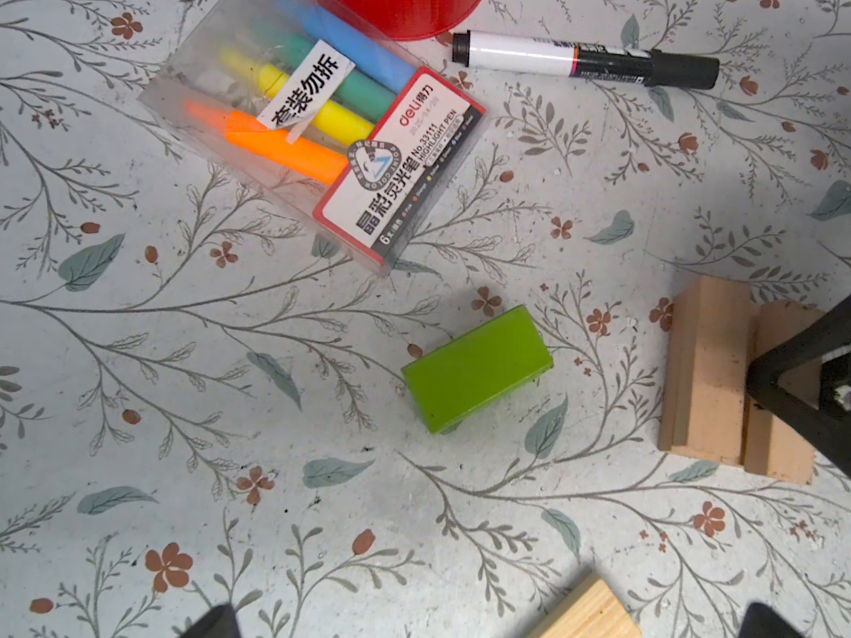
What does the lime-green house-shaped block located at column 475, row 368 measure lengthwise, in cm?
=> 6.0
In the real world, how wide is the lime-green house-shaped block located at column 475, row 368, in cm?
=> 3.0
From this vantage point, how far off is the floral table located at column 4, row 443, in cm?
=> 22.0
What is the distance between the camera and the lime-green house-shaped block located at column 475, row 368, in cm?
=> 21.7
